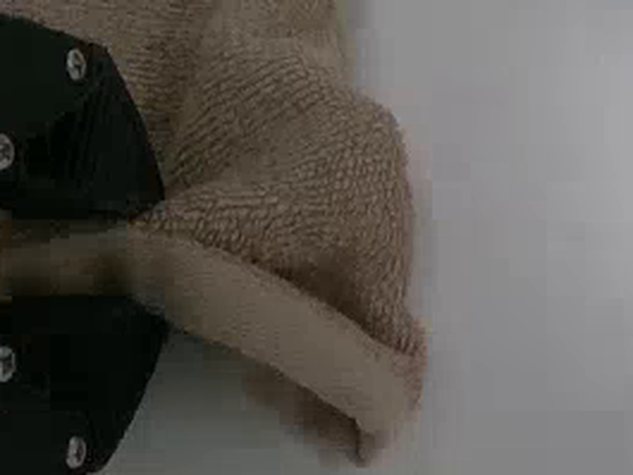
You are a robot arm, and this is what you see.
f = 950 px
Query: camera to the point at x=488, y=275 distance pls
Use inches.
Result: 9.4 in
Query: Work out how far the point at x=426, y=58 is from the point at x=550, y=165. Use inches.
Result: 2.0 in
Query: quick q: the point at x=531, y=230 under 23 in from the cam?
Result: yes
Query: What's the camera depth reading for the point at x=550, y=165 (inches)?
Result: 10.4 in
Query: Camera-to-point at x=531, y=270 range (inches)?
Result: 9.5 in
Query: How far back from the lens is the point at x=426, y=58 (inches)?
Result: 11.0 in
